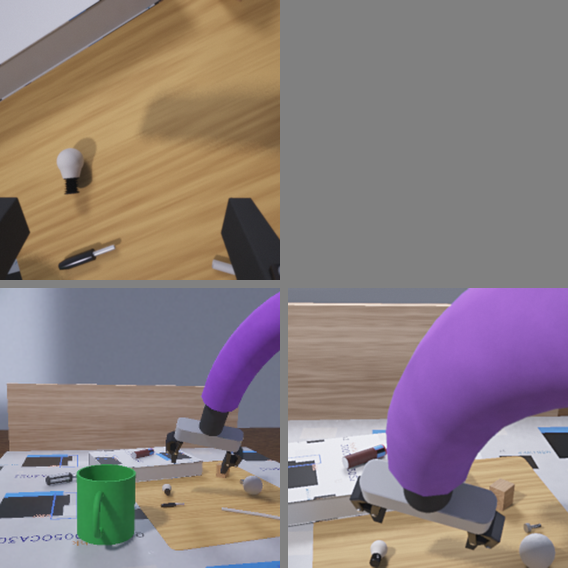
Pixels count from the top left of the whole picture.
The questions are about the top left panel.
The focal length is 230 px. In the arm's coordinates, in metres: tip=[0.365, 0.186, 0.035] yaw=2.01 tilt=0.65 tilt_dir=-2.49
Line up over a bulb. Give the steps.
Bulb: pixel (70, 168)
Spot straight below the gripper: (149, 197)
Offset right in the picture ≈ -0.056 m
Offset up in the picture ≈ 0.022 m
Picture right, in the arm's axes = (cos(yaw), sin(yaw)) = (cos(2.01), sin(2.01)) = (-0.425, 0.905)
Picture up, in the arm's axes = (-sin(yaw), cos(yaw)) = (-0.905, -0.425)
Move = offset right · picture right + offset up · picture up = -0.056 · (-0.425, 0.905) + 0.022 · (-0.905, -0.425) = (0.004, -0.060) m
New position = tip + move = (0.365, 0.186) + (0.004, -0.060) = (0.369, 0.126) m
Length of the move = √(0.004² + (-0.060)²) = 0.060 m
Lined up before the move (within 0.02 m)? 0.060 ≥ 0.02, so no
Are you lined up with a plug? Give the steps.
Plug: pixel (84, 257)
Spot straight below the gripper: (149, 197)
Offset right in the picture ≈ -0.048 m
Offset up in the picture ≈ -0.043 m
Picture right, in the arm's axes = (cos(yaw), sin(yaw)) = (cos(2.01), sin(2.01)) = (-0.425, 0.905)
Picture up, in the arm's axes = (-sin(yaw), cos(yaw)) = (-0.905, -0.425)
Move = offset right · picture right + offset up · picture up = -0.048 · (-0.425, 0.905) + (-0.043) · (-0.905, -0.425) = (0.059, -0.025) m
New position = tip + move = (0.365, 0.186) + (0.059, -0.025) = (0.424, 0.161) m
Length of the move = √(0.059² + (-0.025)²) = 0.064 m
Lined up (within 0.02 m)? 0.064 ≥ 0.02, so no
